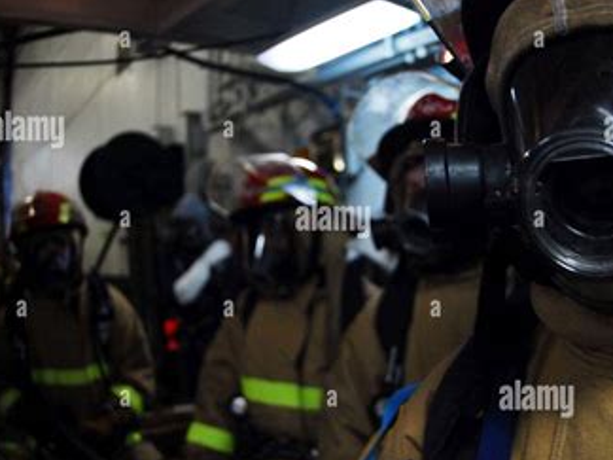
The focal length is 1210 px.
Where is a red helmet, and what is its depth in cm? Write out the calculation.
Pixel: (271, 184)
Endpoints: (209, 188), (330, 182)
Size in pixels = √((330 - 209)² + (188 - 182)²) = 121 px
Physical size ≈ 25.6 cm
Depth = focal length × physical size / size in pixels = 1210 × 25.6 / 121 = 256.0 cm
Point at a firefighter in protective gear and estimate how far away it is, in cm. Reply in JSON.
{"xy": [403, 303], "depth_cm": 198.2}
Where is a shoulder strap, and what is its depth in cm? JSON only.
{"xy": [479, 396], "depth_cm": 126.5}
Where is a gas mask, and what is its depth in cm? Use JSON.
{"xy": [608, 171], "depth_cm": 115.9}
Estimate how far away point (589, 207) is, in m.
1.169
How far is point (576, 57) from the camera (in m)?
1.205
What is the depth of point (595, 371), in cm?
121.5
